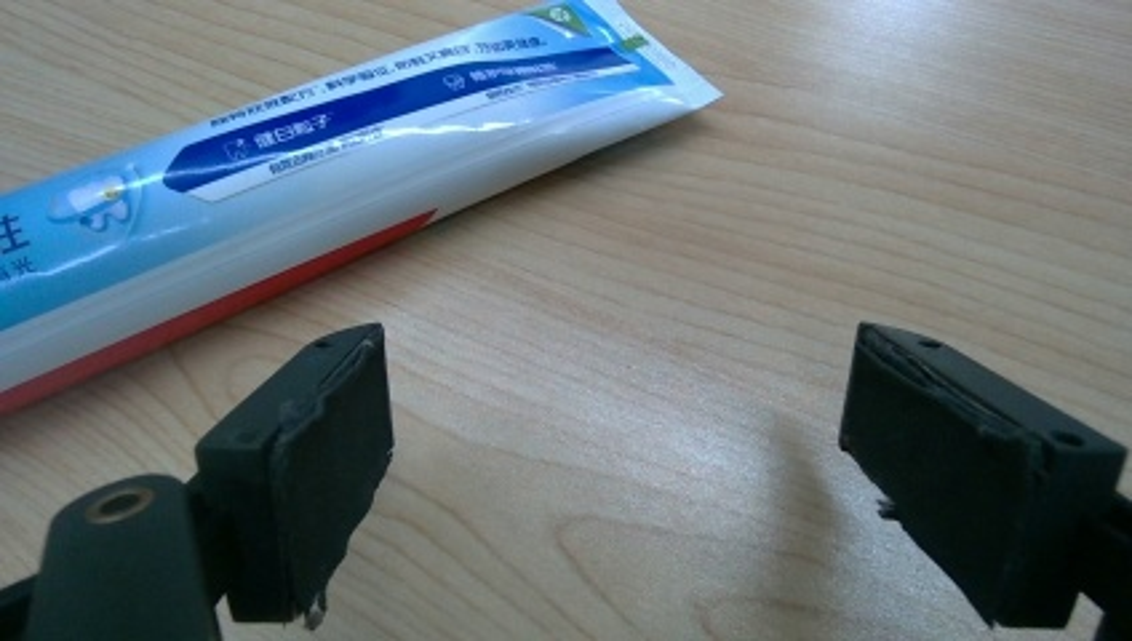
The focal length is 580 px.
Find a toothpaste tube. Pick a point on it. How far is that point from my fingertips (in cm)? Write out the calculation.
Where the fingertips would meet: pixel (610, 353), depth ≈ 11.2 cm
Toothpaste tube: pixel (166, 233), depth ≈ 11.0 cm
Ahead = object depth − fingertip depth = 11.0 − 11.2 = -0.2 cm
Right of the fingertips ≈ -8.5 cm
Down from the fingertips ≈ -2.3 cm
Straight-line distance = √(ahead² + right² + down²) = √((-0.2)² + (-8.5)² + (-2.3)²) = 8.8 cm
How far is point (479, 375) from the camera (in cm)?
12.5
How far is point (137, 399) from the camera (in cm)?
12.6
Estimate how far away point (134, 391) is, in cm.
12.7
